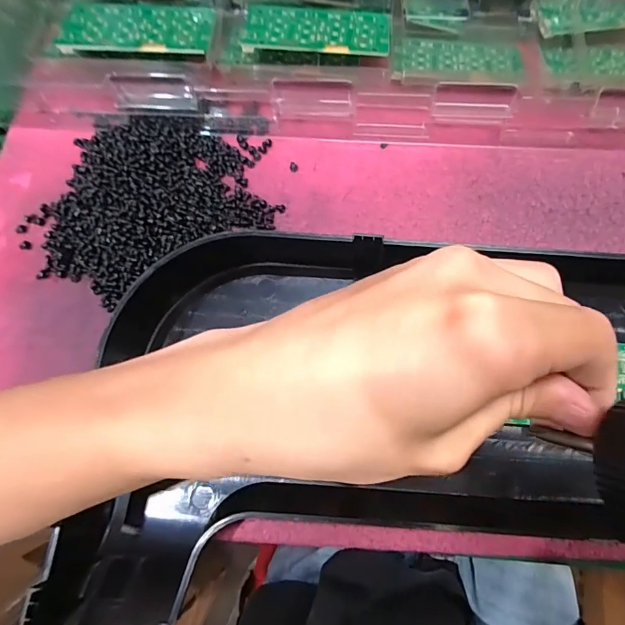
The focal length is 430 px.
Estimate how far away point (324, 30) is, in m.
0.280
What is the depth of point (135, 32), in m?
0.279
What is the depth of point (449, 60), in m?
0.299
